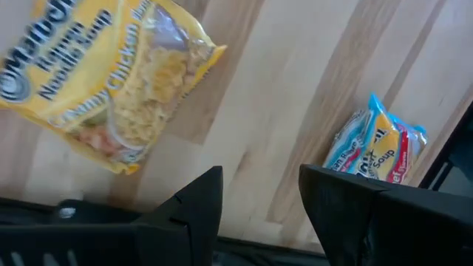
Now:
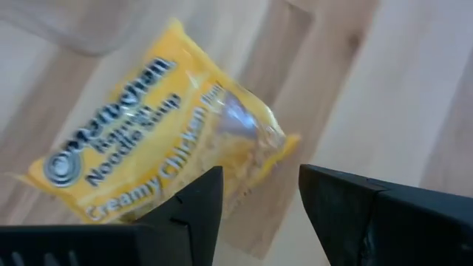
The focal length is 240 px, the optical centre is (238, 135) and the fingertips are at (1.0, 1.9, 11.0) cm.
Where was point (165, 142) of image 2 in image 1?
[106, 59]
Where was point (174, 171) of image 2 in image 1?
[119, 83]
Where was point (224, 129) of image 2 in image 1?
[158, 44]
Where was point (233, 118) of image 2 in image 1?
[165, 33]
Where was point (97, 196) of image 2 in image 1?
[55, 109]
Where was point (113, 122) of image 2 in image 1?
[48, 40]
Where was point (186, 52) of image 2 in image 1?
out of view
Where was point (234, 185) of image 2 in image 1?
[173, 90]
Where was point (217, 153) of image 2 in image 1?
[154, 66]
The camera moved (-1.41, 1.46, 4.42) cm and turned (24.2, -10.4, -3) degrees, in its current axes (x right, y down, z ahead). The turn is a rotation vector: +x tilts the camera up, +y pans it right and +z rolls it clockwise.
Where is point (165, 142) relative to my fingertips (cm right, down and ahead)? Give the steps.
In image 1: (106, 59)
Lens distortion: small, but the shift is too small to rely on once the turn is undone
Depth by eye ~ 13.7 cm
Right of the camera = (x - centre x) * depth / focal length = (165 - 238) * 13.7 / 240 = -4.2 cm
Down from the camera = (y - centre y) * depth / focal length = (142 - 135) * 13.7 / 240 = 0.4 cm
Offset = (right, down, depth) - fingertips = (-4.2, 0.4, 13.7) - (1.0, 1.9, 11.0) = (-5.2, -1.5, 2.7) cm
If I closed now, would that point be between the fingertips? no
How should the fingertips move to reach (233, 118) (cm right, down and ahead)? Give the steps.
In image 1: (165, 33)
Lens distortion: small, but the shift is too small to rely on once the turn is undone
Depth by eye ~ 14.5 cm
Right of the camera = (x - centre x) * depth / focal length = (233 - 238) * 14.5 / 240 = -0.3 cm
Down from the camera = (y - centre y) * depth / focal length = (118 - 135) * 14.5 / 240 = -1.0 cm
Offset = (right, down, depth) - fingertips = (-0.3, -1.0, 14.5) - (1.0, 1.9, 11.0) = (-1.3, -2.9, 3.5) cm
If I closed now, would that point be between the fingertips? no
